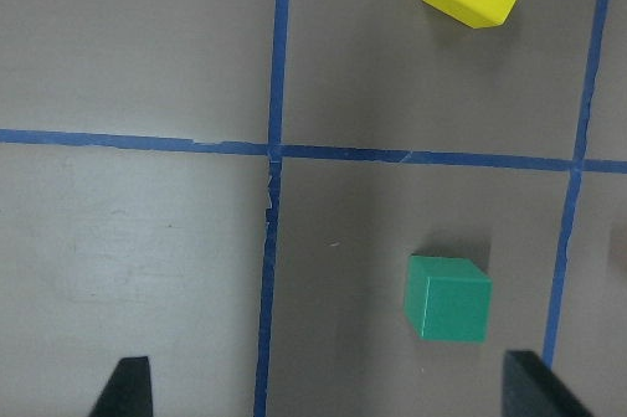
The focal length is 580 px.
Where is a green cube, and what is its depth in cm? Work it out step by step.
Position in the image: (446, 299)
Endpoints: (405, 296), (489, 301)
Apparent size = sqrt((489 - 405)^2 + (301 - 296)^2) = 84 px
Physical size ≈ 6.4 cm
Distance from the camera = focal length * physical size / apparent size = 580 * 6.4 / 84 = 44.2 cm
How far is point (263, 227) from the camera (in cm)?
45.4
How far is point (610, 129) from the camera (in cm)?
45.6
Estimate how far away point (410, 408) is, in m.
0.487
